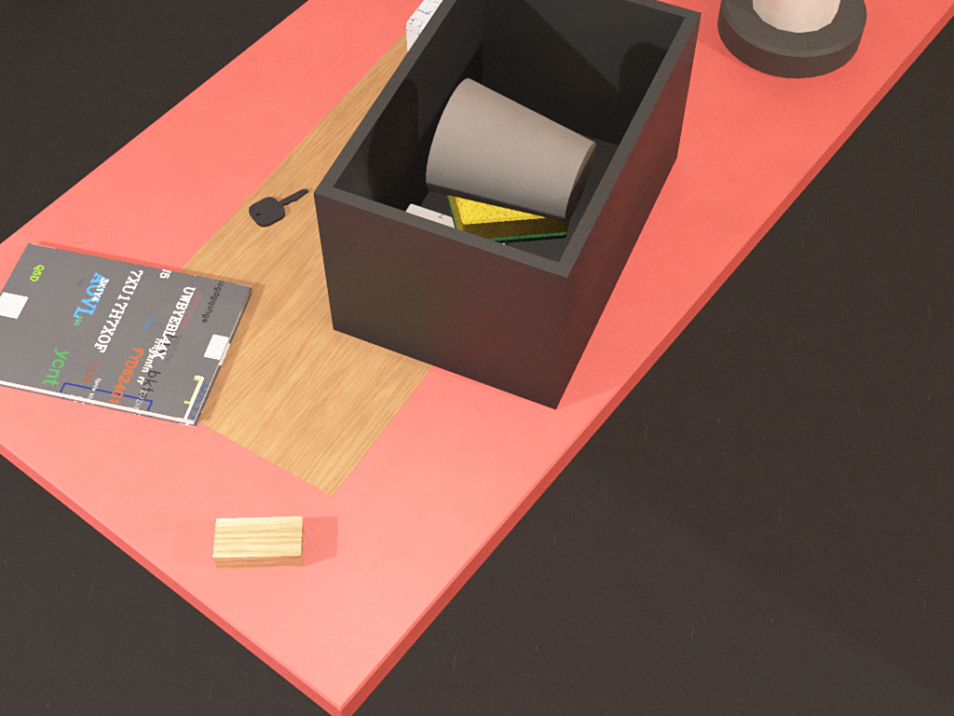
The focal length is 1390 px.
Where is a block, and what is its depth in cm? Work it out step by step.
Pixel: (259, 543)
Opposite edges: (214, 543), (303, 541)
Size in pixels = sqrt((303 - 214)^2 + (543 - 541)^2) = 89 px
Physical size ≈ 6.6 cm
Depth = focal length * physical size / size in pixels = 1390 * 6.6 / 89 = 103.1 cm
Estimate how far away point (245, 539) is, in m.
1.028
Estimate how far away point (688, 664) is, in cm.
169.6
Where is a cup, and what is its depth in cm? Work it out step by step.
Pixel: (507, 156)
Opposite edges: (436, 129), (583, 188)
Size in pixels = sqrt((583 - 436)^2 + (188 - 129)^2) = 158 px
Physical size ≈ 12.0 cm
Depth = focal length * physical size / size in pixels = 1390 * 12.0 / 158 = 105.6 cm
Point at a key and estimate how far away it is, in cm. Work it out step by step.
Pixel: (272, 209)
Opposite edges: (253, 218), (307, 191)
Size in pixels = sqrt((307 - 253)^2 + (218 - 191)^2) = 60 px
Physical size ≈ 5.4 cm
Depth = focal length * physical size / size in pixels = 1390 * 5.4 / 60 = 125.1 cm
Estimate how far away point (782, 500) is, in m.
1.827
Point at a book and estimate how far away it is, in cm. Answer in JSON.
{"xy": [115, 333], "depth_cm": 114.7}
